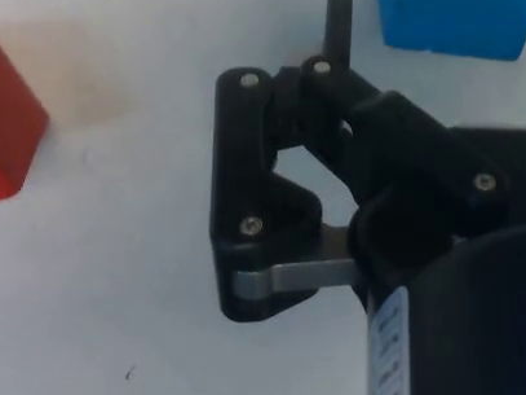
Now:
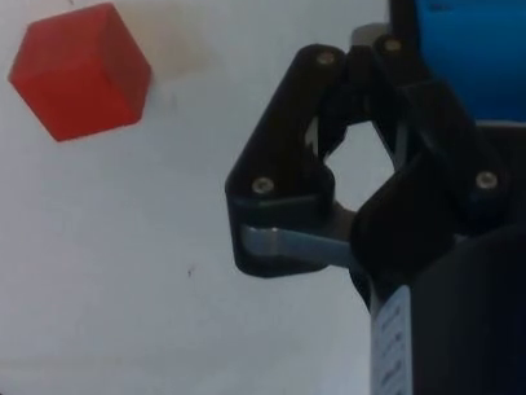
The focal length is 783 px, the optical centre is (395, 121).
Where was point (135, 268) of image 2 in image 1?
[52, 369]
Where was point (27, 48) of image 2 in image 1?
out of view
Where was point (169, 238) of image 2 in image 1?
[94, 333]
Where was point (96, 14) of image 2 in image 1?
out of view
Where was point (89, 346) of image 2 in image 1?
out of view
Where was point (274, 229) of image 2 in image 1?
moved
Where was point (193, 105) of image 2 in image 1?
[111, 164]
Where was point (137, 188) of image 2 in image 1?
[45, 271]
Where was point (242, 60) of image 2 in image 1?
[174, 103]
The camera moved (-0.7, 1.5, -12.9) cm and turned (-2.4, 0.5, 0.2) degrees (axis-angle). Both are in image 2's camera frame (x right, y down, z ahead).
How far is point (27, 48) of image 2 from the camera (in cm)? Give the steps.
In image 1: out of view, so can't triangulate
Estimated depth: about 42.2 cm
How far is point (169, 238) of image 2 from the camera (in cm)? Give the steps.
In image 1: (94, 333)
Lens distortion: small
Corrected for the turn = (94, 333) rotated by (2.4, -0.5, -0.2) degrees = (90, 300)
Disparity in x = 90 - 169 = -79 px
Pixels from centre = 90 - 395 = -305 px
Depth = (focal length * move right - pixels from centre * move ahead) / disparity = (783 * (-0.7) - (-305) * (-12.9)) / (-79) = (-548.1 - 3934.5) / (-79) = -4482.6 / (-79) = 56.7 cm
